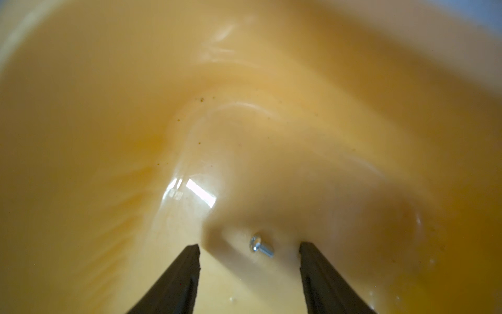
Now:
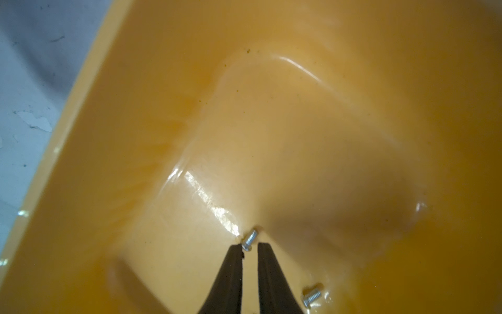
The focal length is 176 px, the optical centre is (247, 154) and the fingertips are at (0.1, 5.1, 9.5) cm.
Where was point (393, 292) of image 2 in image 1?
out of view
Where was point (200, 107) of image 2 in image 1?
[161, 170]
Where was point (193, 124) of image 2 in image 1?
[157, 186]
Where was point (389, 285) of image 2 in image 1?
out of view
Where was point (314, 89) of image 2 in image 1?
[286, 128]
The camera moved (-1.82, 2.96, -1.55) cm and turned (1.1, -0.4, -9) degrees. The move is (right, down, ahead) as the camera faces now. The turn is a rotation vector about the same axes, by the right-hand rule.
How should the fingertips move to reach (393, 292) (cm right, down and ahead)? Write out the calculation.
Match in image 1: out of view, so can't triangulate
Estimated depth ≈ 10.4 cm
Right of the camera ≈ 8.6 cm
Down from the camera ≈ 7.6 cm
From the fingertips = (right, down, depth) − fingertips = (8.6, 7.6, 10.4) − (0.1, 5.1, 9.5) = (8.5, 2.5, 0.9) cm
Between the fingers? no
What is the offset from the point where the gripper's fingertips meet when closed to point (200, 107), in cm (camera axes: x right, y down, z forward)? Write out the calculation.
Match in image 1: (161, 170)
Lens distortion: small, but non-square pixels can throw off triangulation
Estimated depth ≈ 11.3 cm
Right of the camera ≈ -3.0 cm
Down from the camera ≈ -2.8 cm
From the fingertips = (right, down, depth) − fingertips = (-3.0, -2.8, 11.3) − (0.1, 5.1, 9.5) = (-3.1, -7.9, 1.8) cm
Between the fingers? no
